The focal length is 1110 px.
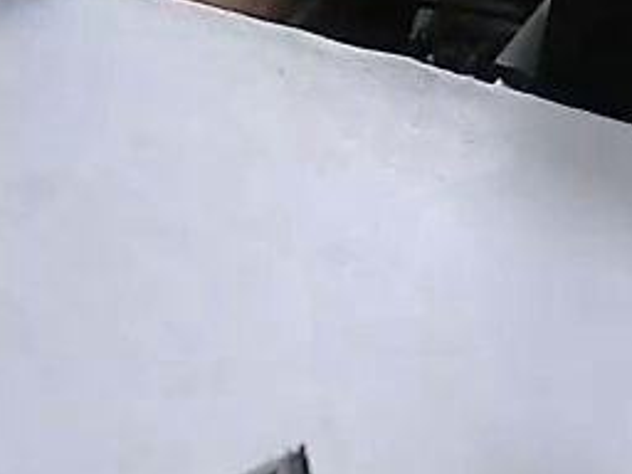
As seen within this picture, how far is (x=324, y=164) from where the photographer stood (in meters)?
0.427

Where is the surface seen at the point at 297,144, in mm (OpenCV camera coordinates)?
(-7, -36, 436)

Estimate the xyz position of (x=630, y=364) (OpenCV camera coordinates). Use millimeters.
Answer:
(103, 42, 357)

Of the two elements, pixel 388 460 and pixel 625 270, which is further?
pixel 625 270

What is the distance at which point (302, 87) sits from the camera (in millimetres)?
469

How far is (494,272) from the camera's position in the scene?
38.7cm

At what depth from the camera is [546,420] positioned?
0.333 meters

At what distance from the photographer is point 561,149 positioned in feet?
1.489

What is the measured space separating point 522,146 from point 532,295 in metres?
0.093

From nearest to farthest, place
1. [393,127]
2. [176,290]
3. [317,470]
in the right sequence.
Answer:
[317,470]
[176,290]
[393,127]

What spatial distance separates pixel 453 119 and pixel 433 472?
0.191m

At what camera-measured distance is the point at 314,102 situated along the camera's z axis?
0.461 metres

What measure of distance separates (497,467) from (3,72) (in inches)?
10.12

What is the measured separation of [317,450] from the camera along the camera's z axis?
315 mm

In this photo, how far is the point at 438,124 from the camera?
18.05 inches

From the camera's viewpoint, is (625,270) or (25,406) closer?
(25,406)

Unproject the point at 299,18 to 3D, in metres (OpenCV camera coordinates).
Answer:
(-0.021, -0.293, 1.498)

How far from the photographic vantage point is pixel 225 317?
1.163ft

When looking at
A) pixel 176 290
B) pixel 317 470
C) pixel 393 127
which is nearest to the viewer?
pixel 317 470

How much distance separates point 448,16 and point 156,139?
5.248 feet

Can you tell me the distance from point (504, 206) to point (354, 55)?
116 mm

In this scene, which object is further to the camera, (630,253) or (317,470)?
(630,253)

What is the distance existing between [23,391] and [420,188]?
0.170 meters
